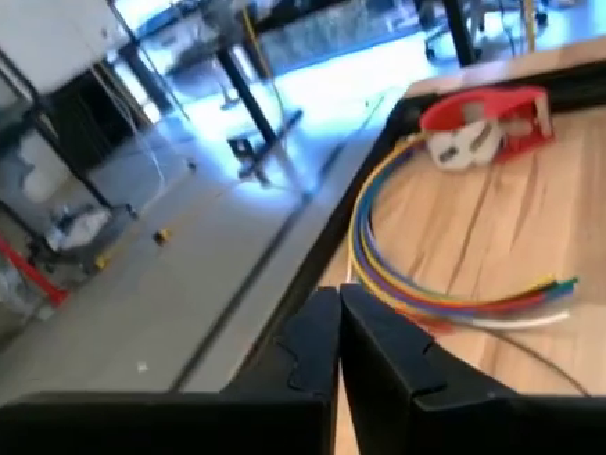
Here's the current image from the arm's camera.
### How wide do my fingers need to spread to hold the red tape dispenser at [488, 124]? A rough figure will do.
3 in.

